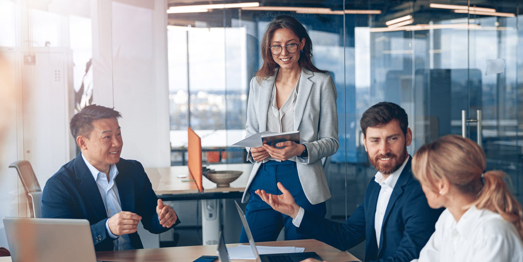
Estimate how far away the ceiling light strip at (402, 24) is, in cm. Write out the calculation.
Edge pixels: (388, 27), (413, 20)
Physical span ≈ 24.6 cm
Apparent span = √((413 - 388)² + (27 - 20)²) = 26 px
Focal length ≈ 410 px
Depth = focal length · physical span / apparent span = 410 · 24.6 / 26 = 387.9 cm
